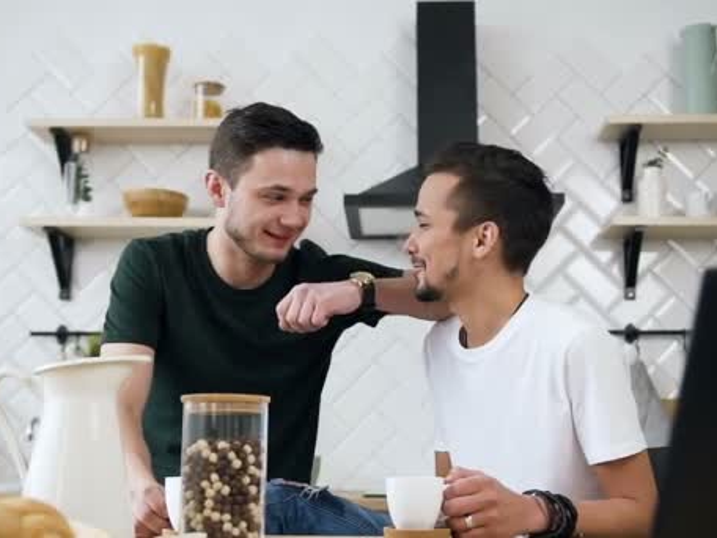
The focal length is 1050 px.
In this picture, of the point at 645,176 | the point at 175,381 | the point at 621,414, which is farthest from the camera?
the point at 645,176

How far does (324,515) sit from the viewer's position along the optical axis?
1.30 meters

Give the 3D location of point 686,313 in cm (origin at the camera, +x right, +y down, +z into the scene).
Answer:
(104, 14, 331)

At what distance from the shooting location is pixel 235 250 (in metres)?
2.15

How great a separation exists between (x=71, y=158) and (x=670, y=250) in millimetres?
1939

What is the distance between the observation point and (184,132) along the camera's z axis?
3329 mm

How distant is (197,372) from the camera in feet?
6.70

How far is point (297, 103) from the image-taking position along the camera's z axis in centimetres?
343

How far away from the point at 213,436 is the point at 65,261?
7.94ft

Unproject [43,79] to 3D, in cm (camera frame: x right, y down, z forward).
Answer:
(-105, -63, 350)

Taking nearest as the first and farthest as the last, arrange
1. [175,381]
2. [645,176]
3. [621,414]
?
[621,414]
[175,381]
[645,176]

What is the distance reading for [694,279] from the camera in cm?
331

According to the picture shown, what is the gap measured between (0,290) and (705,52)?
236 centimetres

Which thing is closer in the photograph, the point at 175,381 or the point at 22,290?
the point at 175,381

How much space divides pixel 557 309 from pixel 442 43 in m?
1.73

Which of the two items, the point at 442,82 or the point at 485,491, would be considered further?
the point at 442,82

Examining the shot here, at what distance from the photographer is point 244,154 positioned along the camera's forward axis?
2.18 metres

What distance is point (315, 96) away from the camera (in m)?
3.44

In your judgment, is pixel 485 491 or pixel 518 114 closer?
pixel 485 491

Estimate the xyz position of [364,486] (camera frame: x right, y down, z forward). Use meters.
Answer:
(0.02, 0.67, 3.23)

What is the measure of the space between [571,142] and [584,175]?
0.12 m

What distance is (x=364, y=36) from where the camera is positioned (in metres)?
3.46

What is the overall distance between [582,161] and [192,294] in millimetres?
1705
